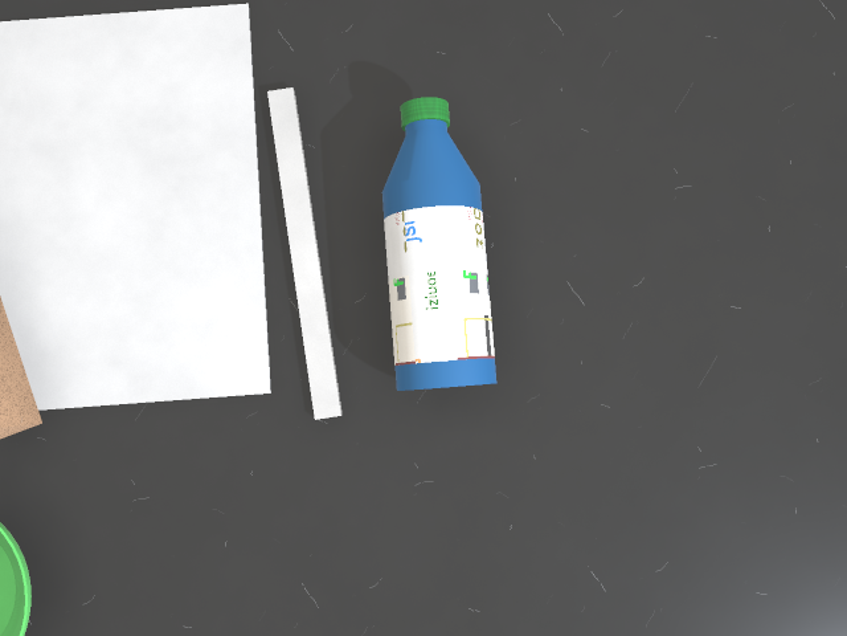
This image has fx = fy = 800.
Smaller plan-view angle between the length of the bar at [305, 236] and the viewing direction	5 deg
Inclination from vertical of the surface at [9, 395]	0 deg
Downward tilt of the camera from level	85 deg
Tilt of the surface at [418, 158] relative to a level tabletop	31 deg
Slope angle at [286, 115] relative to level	0 deg
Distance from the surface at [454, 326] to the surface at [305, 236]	124 millimeters
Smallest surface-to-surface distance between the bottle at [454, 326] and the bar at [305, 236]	42 millimeters
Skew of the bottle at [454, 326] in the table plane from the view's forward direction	1 deg
